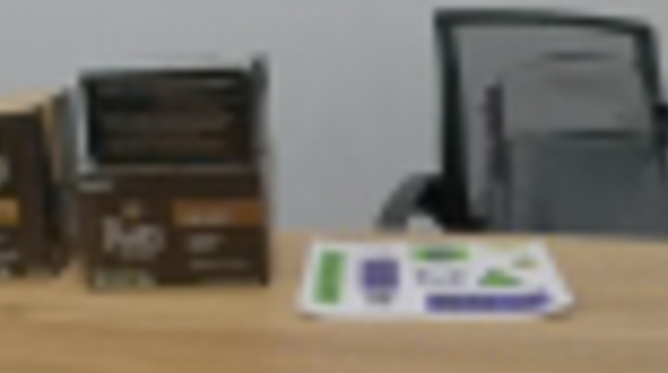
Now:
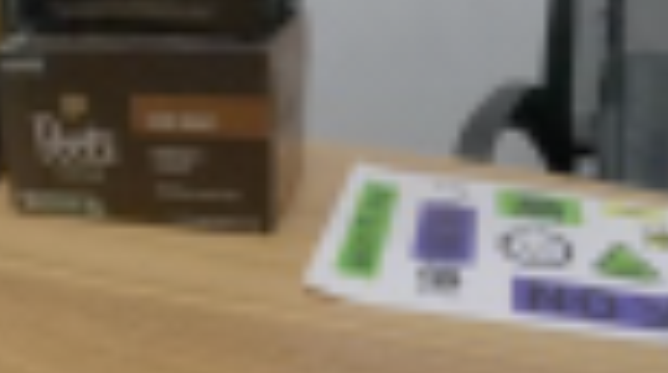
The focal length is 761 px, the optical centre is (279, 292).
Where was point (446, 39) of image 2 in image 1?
[362, 143]
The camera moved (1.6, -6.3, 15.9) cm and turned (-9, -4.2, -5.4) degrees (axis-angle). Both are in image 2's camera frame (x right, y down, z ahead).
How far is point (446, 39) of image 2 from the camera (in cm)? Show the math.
Same point in image 1: (362, 143)
Lens distortion: too large to triangulate
Depth ≈ 153.7 cm
